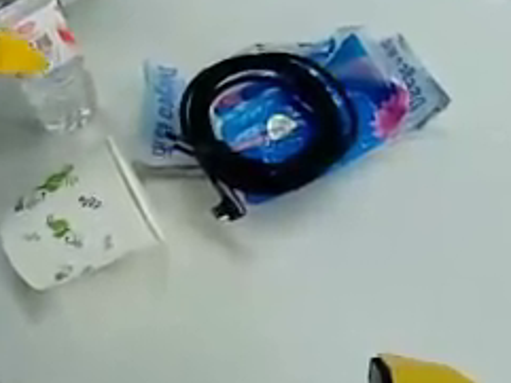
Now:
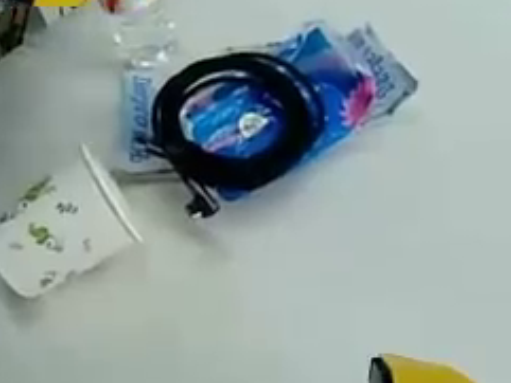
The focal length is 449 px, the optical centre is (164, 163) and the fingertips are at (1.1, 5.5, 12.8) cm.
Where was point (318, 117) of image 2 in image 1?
[350, 126]
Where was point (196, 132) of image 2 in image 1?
[224, 131]
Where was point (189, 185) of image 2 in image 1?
[218, 186]
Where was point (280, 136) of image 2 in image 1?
[310, 142]
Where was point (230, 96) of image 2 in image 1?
[259, 96]
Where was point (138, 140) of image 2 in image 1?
[164, 134]
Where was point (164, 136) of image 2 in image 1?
[193, 133]
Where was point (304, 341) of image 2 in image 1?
[324, 352]
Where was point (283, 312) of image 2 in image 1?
[305, 321]
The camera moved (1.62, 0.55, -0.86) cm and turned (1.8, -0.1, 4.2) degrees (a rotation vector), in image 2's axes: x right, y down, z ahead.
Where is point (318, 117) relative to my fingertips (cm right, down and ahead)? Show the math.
Same point in image 1: (350, 126)
Lens distortion: too large to triangulate
Depth by eye ~ 26.7 cm
Right of the camera ~ 9.6 cm
Down from the camera ~ -2.8 cm
From the fingertips = (right, down, depth) - fingertips = (9.6, -2.8, 26.7) - (1.1, 5.5, 12.8) = (8.5, -8.3, 13.9) cm
Between the fingers? no
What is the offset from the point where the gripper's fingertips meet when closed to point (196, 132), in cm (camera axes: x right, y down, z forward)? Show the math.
Same point in image 1: (224, 131)
Lens distortion: small
With the camera's turn undone = (224, 131) rotated by (-1.8, 0.1, -4.2) degrees = (223, 141)
Shift in x = 223 - 196 = 27 px
Pixels from centre = 223 - 164 = 59 px
Depth = (focal length * move right - pixels from centre * move ahead) / shift = (449 * 1.62 - 59 * (-0.86)) / 27 = (727.38 - (-50.74)) / 27 = 778.12 / 27 = 28.8 cm
Right of the camera = (x - centre x) * depth / focal length = (196 - 164) * 28.8 / 449 = 2.1 cm
Down from the camera = (y - centre y) * depth / focal length = (132 - 163) * 28.8 / 449 = -2.0 cm
From the fingertips = (right, down, depth) - fingertips = (2.1, -2.0, 28.8) - (1.1, 5.5, 12.8) = (1.0, -7.5, 16.0) cm
Between the fingers? no
